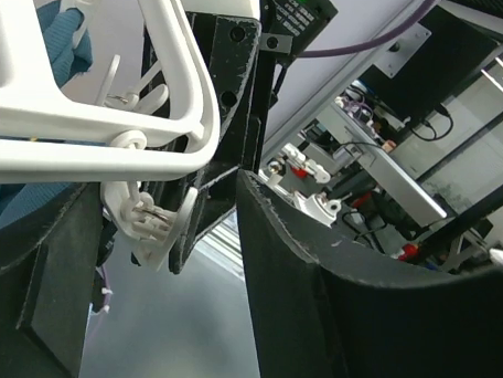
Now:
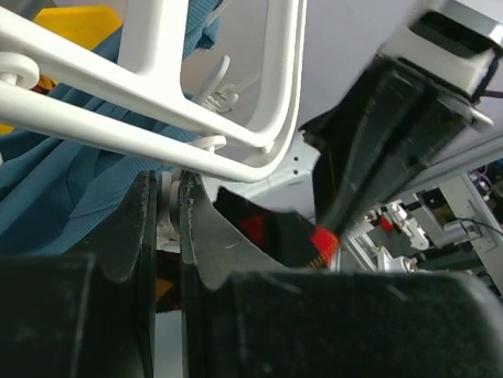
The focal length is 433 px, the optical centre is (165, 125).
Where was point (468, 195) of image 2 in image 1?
[342, 122]
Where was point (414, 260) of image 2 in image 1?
[323, 194]
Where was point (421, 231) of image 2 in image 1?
[321, 167]
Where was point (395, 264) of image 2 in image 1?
[309, 203]
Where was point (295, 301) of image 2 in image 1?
on the gripper
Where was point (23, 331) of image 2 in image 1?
on the gripper
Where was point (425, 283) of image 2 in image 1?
on the gripper
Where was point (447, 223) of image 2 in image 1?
[334, 152]
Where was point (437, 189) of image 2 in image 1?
[318, 125]
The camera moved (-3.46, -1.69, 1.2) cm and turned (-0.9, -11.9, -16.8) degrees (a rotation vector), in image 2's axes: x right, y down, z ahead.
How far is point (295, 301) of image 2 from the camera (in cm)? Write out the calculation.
Match in image 1: it moves with the camera, so can't triangulate
Depth by eye ≈ 3.2 cm
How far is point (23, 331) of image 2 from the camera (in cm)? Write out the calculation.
Match in image 1: it moves with the camera, so can't triangulate
Depth by eye ≈ 3.5 cm
